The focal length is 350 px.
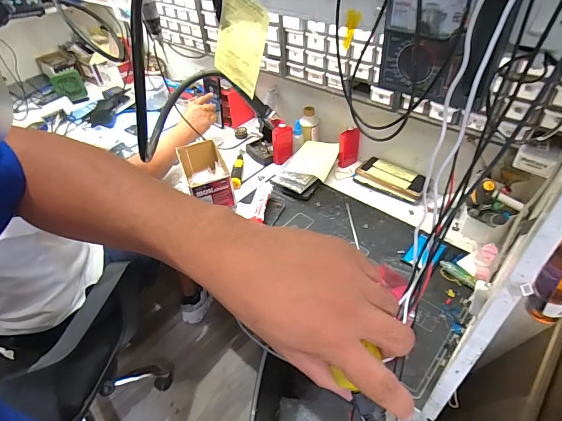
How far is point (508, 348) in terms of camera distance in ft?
2.91

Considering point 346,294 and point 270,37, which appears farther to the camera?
point 270,37

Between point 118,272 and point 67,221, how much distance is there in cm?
62.5

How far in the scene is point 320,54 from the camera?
708 mm

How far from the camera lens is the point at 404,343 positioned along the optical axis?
22.6 centimetres

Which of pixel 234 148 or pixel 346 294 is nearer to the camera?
pixel 346 294

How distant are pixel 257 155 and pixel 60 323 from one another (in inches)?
25.47

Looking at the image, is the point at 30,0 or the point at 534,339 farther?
the point at 30,0

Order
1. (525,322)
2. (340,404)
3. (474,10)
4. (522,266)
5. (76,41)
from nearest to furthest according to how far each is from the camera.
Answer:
(474,10)
(522,266)
(525,322)
(340,404)
(76,41)

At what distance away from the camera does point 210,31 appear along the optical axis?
0.89 meters

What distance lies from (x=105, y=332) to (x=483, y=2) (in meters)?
0.98

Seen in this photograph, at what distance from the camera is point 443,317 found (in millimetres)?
606

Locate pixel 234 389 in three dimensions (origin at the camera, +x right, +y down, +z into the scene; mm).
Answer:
(-170, 654, 1270)

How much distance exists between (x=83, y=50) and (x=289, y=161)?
0.99 metres

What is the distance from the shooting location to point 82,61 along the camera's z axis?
129.0 cm

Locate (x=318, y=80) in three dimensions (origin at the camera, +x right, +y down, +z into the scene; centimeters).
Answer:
(8.2, -28.1, 75.5)

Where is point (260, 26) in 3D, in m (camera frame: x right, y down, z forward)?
(-0.032, -0.286, 0.540)

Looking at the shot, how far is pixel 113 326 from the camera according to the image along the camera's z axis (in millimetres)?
898

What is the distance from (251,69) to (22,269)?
63.5 centimetres

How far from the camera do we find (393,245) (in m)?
0.72

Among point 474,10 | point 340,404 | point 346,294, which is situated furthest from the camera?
point 340,404

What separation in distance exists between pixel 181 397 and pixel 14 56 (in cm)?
131.6

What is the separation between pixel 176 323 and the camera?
149.7 cm
